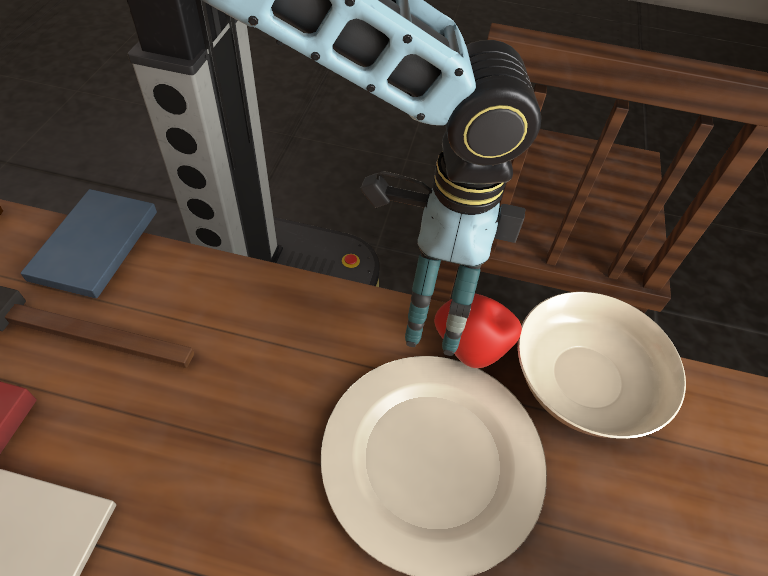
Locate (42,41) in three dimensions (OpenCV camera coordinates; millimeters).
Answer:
(-1479, -1068, 2464)

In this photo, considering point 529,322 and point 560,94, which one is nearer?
point 529,322

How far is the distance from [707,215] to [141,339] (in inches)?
36.94

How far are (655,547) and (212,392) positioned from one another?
49.9cm

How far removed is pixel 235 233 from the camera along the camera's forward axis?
1.19m

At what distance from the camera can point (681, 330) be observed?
1737 millimetres

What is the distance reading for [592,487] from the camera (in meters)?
0.61

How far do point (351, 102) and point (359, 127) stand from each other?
0.537 feet

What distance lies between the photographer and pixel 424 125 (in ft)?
7.44

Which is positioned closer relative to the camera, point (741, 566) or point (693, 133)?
point (741, 566)

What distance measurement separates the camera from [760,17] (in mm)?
2917

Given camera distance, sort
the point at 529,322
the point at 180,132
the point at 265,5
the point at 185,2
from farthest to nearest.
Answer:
the point at 180,132
the point at 185,2
the point at 529,322
the point at 265,5

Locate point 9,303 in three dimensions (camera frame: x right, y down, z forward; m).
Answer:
(-0.449, 0.019, 0.682)

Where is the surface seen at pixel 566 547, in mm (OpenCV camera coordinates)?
(184, 261, 572)

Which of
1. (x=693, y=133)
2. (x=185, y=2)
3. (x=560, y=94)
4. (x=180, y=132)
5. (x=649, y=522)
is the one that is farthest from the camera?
(x=560, y=94)

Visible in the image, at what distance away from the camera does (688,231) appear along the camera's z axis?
1041 millimetres

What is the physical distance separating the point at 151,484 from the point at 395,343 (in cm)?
31.0

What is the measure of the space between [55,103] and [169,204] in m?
0.76

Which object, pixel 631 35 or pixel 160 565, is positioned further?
pixel 631 35

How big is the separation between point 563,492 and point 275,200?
5.138 ft

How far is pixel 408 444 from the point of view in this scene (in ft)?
2.04

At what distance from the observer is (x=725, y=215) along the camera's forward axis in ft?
6.74

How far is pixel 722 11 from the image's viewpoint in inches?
115.64
